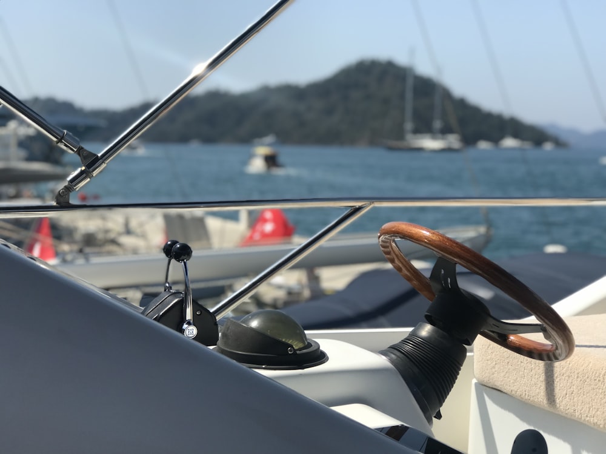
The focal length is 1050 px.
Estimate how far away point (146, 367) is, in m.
1.720
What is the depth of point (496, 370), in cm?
176.0
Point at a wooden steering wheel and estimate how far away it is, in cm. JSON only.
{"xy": [491, 276], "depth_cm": 174.0}
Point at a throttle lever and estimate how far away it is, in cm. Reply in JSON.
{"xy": [188, 303], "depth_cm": 173.7}
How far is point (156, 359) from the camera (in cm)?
172.0
